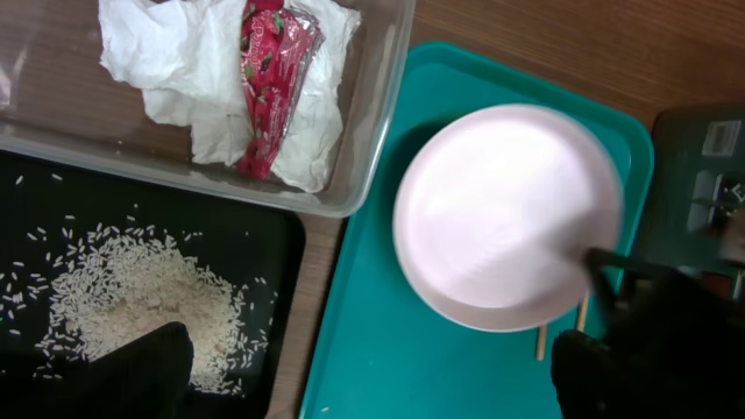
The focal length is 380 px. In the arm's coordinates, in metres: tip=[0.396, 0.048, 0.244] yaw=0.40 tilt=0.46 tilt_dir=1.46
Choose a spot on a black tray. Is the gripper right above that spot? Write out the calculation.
Black tray: pixel (97, 197)
Spot straight below the gripper: (305, 233)
Offset right in the picture ≈ -0.162 m
Offset up in the picture ≈ 0.031 m
Picture right, in the arm's axes = (cos(yaw), sin(yaw)) = (cos(0.40), sin(0.40)) = (0.921, 0.389)
Picture up, in the arm's axes = (-sin(yaw), cos(yaw)) = (-0.389, 0.921)
Move = offset right × picture right + offset up × picture up = -0.162 × (0.921, 0.389) + 0.031 × (-0.389, 0.921) = (-0.161, -0.034) m
Goal = tip + move = (0.396, 0.048) + (-0.161, -0.034) = (0.235, 0.014) m
Distance to move = √((-0.161)² + (-0.034)²) = 0.165 m
Lined up (within 0.02 m)? 0.165 ≥ 0.02, so no
